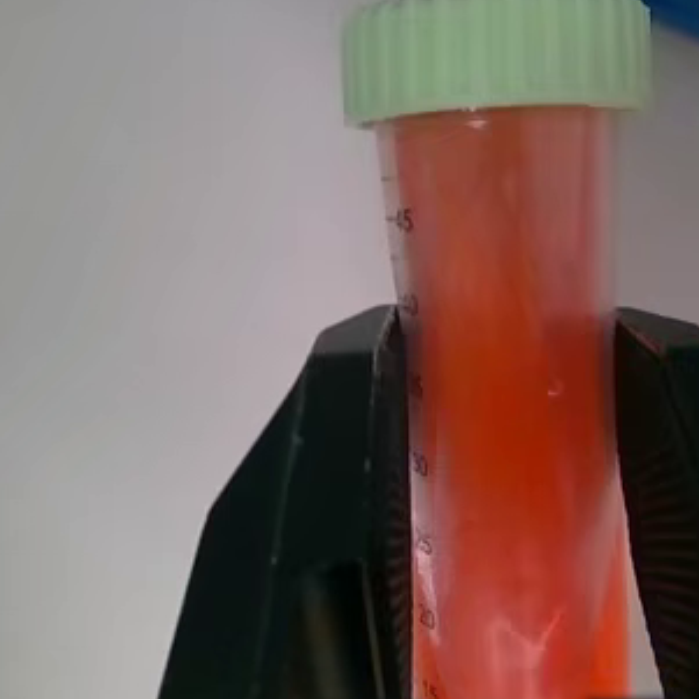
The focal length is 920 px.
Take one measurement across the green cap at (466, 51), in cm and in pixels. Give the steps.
Actual size ≈ 3.0 cm
Edge pixels: (344, 59), (648, 41)
Size in the image = √((648 − 344)² + (59 − 41)²) = 305 px
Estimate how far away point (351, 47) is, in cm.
9.0
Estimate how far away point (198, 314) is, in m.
0.15
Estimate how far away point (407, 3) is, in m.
0.08
